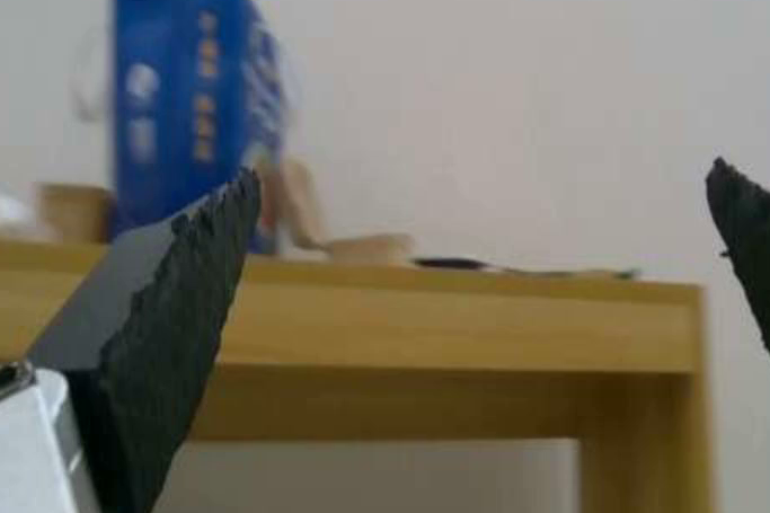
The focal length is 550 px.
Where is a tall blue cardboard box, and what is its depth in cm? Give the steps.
Pixel: (192, 106)
Opposite edges: (111, 106), (283, 104)
Apparent size = √((283 - 111)² + (106 - 104)²) = 172 px
Actual size ≈ 23.8 cm
Distance = focal length · actual size / apparent size = 550 · 23.8 / 172 = 76.1 cm
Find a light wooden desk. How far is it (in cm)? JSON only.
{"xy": [353, 326], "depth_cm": 61.6}
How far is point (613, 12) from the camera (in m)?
1.261
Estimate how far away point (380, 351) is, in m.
0.633
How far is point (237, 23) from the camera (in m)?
0.738
